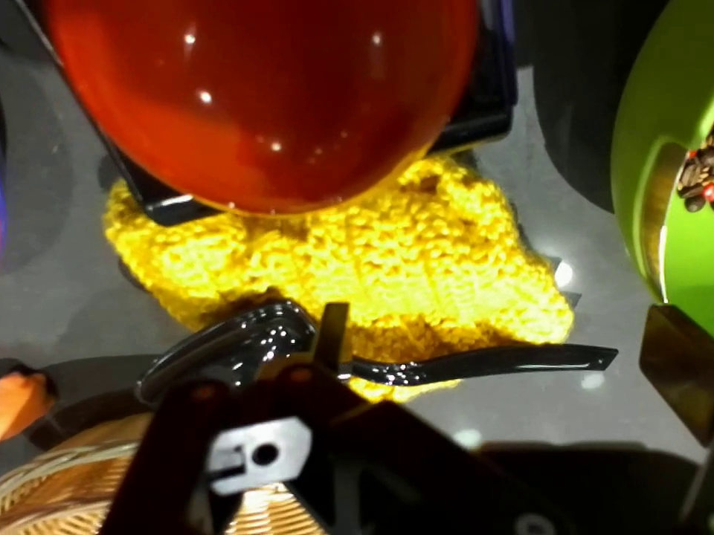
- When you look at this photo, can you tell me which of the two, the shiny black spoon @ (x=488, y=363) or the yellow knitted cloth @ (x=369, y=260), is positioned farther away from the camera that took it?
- the shiny black spoon
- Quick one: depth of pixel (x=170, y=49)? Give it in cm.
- about 10.6 centimetres
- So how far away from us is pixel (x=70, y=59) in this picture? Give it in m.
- about 0.111 metres
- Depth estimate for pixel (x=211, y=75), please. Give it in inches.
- about 4.3 inches
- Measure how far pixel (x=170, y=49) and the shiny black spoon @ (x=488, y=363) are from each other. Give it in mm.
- about 204 millimetres
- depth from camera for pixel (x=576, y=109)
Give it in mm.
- about 228 millimetres
